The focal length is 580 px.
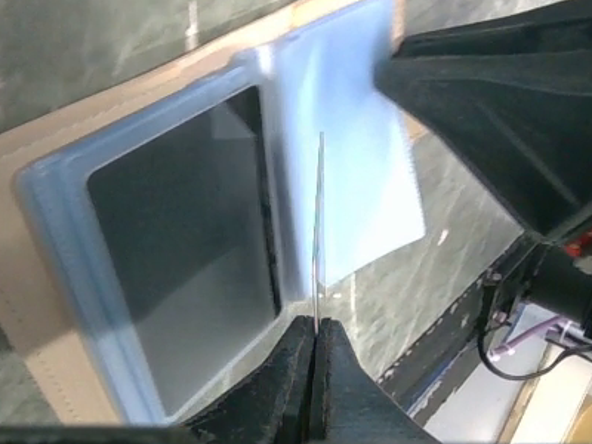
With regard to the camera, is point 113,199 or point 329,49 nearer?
point 113,199

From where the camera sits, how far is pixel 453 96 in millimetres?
181

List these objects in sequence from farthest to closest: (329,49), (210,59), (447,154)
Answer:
(447,154) > (329,49) > (210,59)

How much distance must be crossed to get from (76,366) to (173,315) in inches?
1.10

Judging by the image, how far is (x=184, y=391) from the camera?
182mm

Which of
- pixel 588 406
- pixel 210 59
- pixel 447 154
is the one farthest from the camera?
pixel 588 406

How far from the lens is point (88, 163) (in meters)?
0.130

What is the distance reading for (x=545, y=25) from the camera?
6.74 inches

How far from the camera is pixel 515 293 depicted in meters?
0.478

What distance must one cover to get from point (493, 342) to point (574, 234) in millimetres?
345

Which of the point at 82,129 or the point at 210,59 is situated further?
the point at 210,59

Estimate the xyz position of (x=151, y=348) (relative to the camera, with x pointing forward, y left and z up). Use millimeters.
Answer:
(163, 40, -35)

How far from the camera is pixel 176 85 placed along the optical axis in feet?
0.479

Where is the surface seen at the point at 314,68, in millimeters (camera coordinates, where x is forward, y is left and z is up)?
(176, -6, 46)

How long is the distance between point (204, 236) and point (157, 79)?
0.146ft

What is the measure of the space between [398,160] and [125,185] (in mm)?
109

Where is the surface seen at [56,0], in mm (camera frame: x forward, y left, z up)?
(117, 46, 42)

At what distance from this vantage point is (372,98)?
0.655 ft

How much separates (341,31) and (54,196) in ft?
0.329

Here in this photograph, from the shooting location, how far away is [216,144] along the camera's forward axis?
156mm

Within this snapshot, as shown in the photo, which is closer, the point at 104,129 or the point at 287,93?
the point at 104,129

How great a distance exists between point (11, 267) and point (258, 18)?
88 millimetres

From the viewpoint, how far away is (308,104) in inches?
7.00
